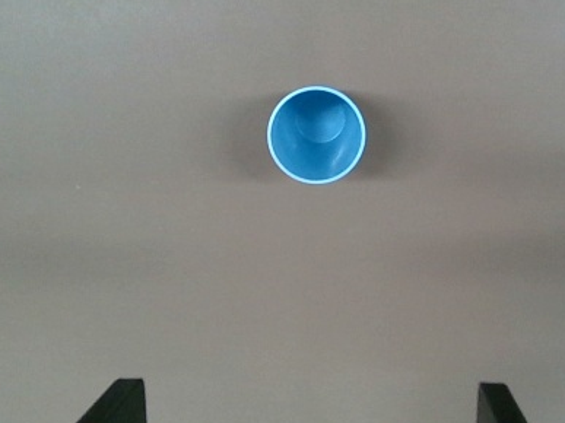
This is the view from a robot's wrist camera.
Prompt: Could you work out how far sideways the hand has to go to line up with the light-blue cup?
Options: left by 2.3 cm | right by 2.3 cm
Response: left by 2.3 cm

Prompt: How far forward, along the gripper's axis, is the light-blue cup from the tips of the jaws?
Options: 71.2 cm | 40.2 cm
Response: 40.2 cm

